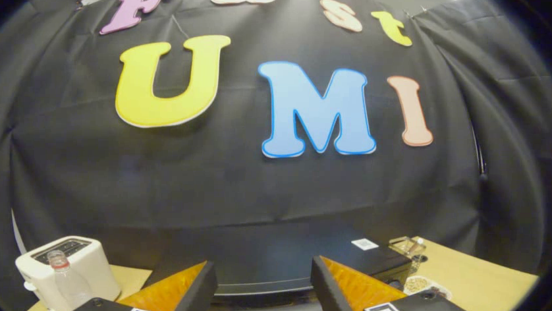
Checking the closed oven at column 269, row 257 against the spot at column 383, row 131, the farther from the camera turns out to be the spot at column 383, row 131.
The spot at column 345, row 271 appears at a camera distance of 11.4 centimetres.
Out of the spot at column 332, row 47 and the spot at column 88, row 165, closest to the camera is the spot at column 88, row 165.
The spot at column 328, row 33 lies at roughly 64.3 centimetres from the camera.
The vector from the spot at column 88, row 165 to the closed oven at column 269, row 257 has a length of 55.2 centimetres.
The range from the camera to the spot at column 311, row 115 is 57.8 centimetres.
